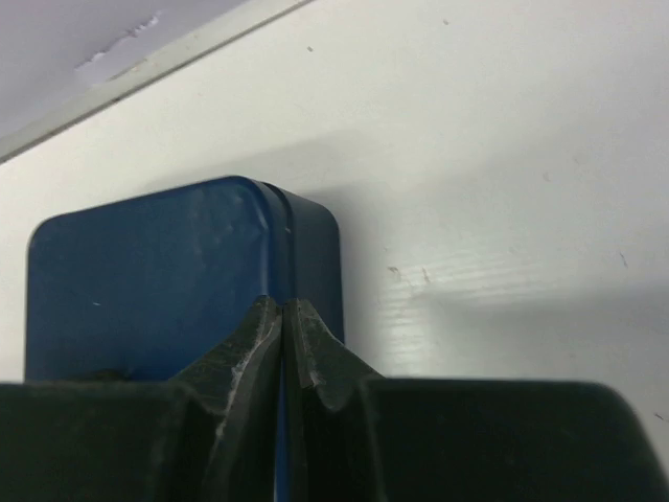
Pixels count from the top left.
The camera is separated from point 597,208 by 199 millimeters.
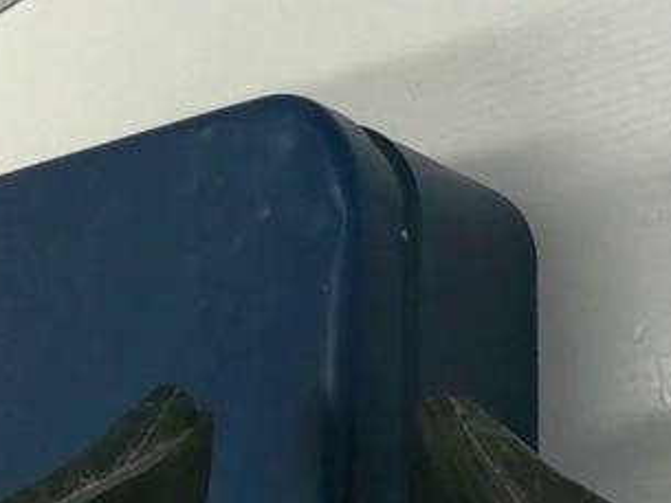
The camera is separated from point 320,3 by 274 millimeters.
